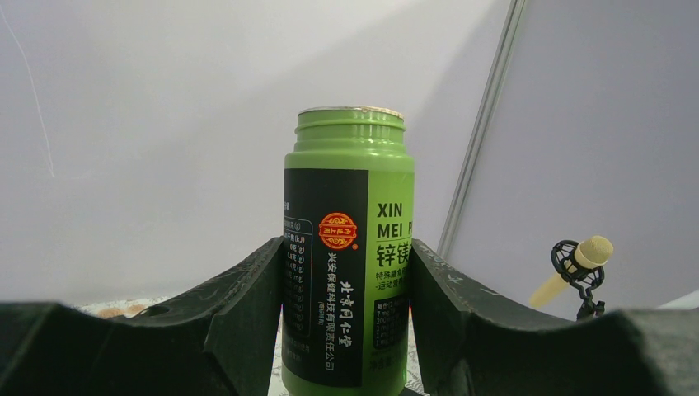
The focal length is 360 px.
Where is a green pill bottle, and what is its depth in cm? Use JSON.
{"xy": [348, 165], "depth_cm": 11.2}
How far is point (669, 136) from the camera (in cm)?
67.5
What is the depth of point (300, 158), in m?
0.118
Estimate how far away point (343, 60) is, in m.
0.742
